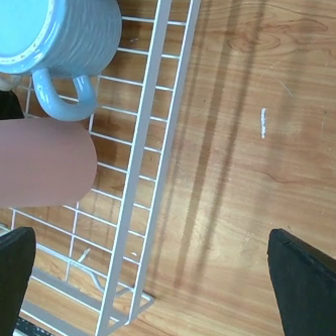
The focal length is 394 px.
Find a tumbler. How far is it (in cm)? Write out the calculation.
Position in the image: (3, 165)
Edges: (2, 120), (8, 208)
Span in the image = √((8 - 2)² + (208 - 120)²) = 88 px
Physical span ≈ 6.9 cm
Depth = focal length · physical span / span in the image = 394 · 6.9 / 88 = 30.9 cm
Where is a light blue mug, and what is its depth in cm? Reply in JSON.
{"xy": [38, 9], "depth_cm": 27.6}
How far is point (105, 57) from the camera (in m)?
0.337
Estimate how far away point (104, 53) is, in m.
0.334
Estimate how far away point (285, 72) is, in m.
0.330
